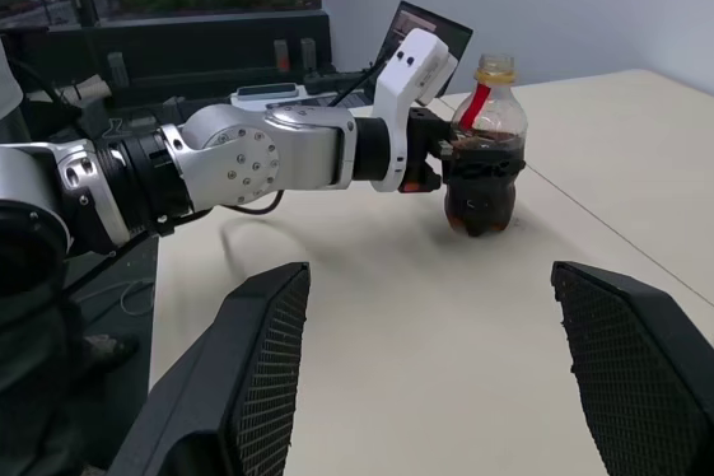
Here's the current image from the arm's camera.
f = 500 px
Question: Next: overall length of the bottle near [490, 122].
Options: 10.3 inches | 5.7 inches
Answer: 5.7 inches

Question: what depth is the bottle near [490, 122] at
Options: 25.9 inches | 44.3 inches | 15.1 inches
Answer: 15.1 inches

